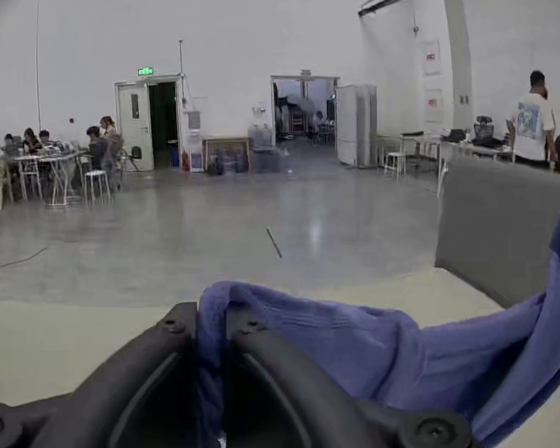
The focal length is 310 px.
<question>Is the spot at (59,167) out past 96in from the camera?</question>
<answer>yes</answer>
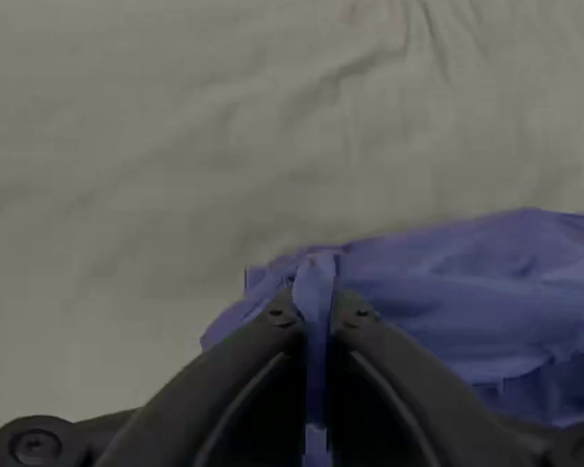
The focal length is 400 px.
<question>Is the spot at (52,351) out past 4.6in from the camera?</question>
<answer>yes</answer>
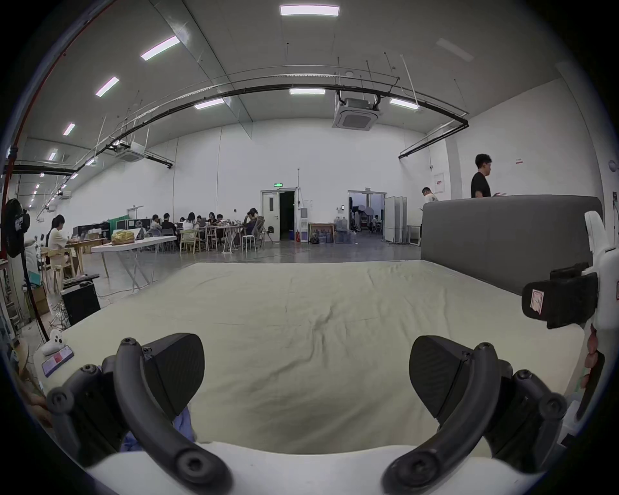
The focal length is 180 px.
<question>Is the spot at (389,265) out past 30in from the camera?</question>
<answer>yes</answer>
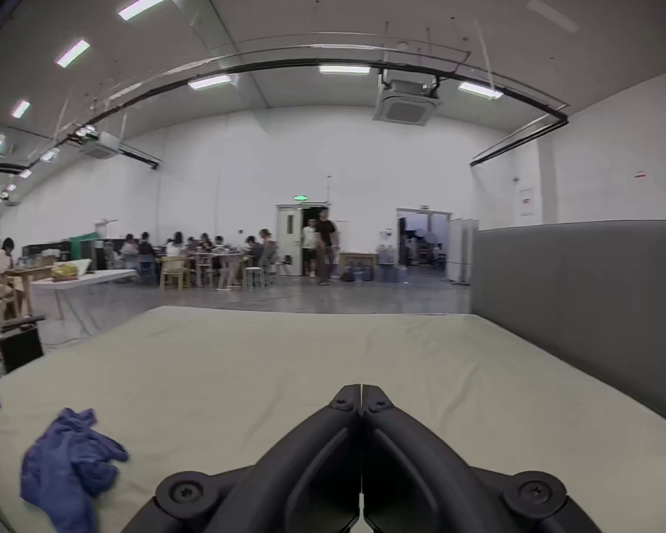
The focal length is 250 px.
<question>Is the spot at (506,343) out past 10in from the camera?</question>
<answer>yes</answer>
